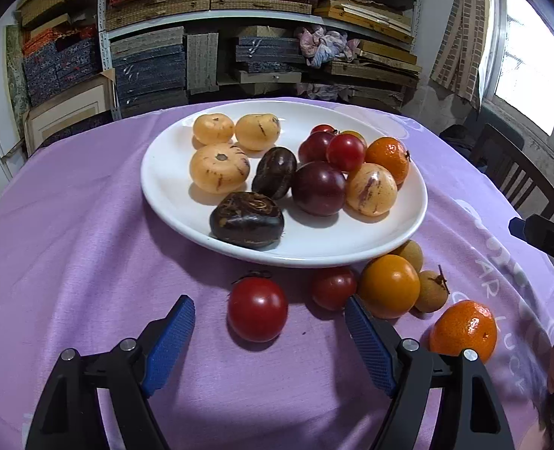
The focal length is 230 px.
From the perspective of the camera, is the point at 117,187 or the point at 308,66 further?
the point at 308,66

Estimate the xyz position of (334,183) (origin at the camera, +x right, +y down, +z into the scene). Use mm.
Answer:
(40, -29, 154)

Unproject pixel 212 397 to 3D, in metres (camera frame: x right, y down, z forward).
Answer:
(-0.033, 0.087, 0.091)

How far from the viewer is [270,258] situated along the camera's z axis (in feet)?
0.366

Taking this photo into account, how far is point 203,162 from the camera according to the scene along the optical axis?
159mm

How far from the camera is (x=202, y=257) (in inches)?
5.92

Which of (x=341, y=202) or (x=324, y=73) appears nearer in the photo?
(x=341, y=202)

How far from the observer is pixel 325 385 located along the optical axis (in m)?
0.099

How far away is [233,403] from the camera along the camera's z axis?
89 mm

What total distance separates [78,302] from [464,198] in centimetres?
42.1

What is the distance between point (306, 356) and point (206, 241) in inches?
3.23

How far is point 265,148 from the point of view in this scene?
22.8 centimetres

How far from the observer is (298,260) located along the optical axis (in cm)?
11.2

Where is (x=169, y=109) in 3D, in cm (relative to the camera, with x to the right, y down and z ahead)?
(-20.1, -22.1, 36.7)

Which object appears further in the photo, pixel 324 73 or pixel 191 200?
pixel 324 73

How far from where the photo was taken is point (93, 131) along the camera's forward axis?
0.319 meters

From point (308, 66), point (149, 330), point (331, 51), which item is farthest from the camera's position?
point (308, 66)

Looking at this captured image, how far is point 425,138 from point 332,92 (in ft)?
3.274

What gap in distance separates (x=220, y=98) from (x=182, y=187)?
119.8 cm

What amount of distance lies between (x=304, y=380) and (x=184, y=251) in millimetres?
114

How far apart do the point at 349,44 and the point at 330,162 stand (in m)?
1.367

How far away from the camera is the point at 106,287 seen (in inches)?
4.70

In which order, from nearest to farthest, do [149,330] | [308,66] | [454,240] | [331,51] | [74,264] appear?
[149,330], [74,264], [454,240], [331,51], [308,66]
